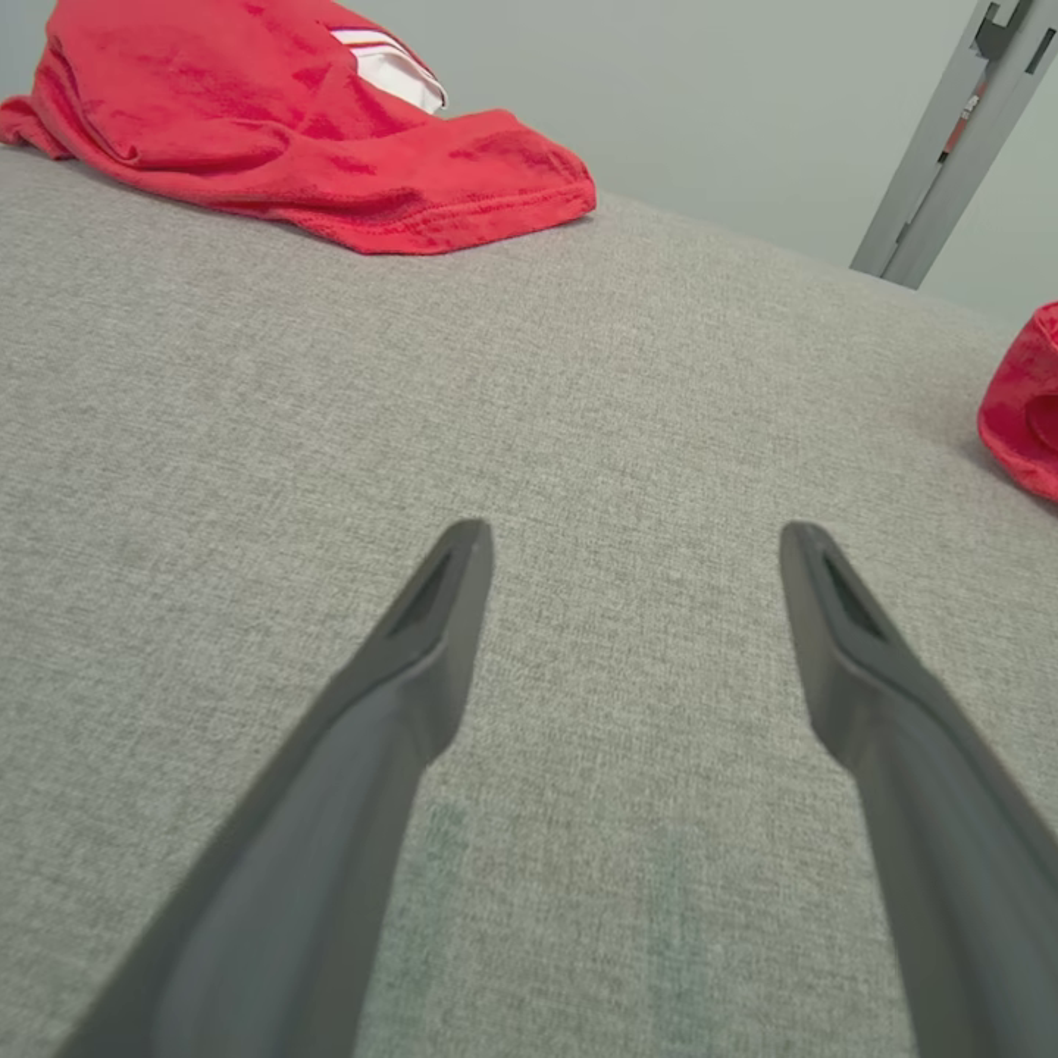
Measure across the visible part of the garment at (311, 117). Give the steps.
Actual span ≈ 23.4 cm
Endpoints: (47, 42), (594, 197)
Apparent span = √((594 - 47)² + (197 - 42)²) = 569 px
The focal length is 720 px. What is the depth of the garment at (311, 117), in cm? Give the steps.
Depth = focal length · actual span / apparent span = 720 · 23.4 / 569 = 29.6 cm
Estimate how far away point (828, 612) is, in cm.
8.6
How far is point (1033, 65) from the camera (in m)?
0.584
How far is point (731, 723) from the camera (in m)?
0.174
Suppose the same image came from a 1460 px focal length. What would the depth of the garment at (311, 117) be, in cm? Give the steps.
Depth = focal length · actual span / apparent span = 1460 · 23.4 / 569 = 60.0 cm
